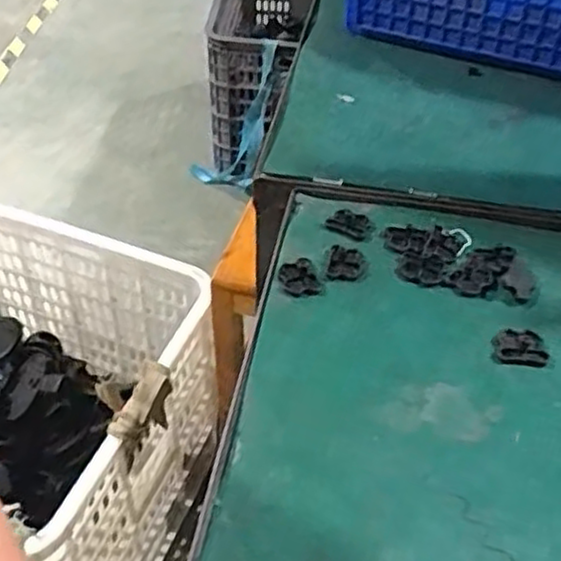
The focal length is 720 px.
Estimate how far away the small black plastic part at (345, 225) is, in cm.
52.5
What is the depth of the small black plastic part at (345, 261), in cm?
49.2
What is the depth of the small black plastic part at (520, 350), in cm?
44.9
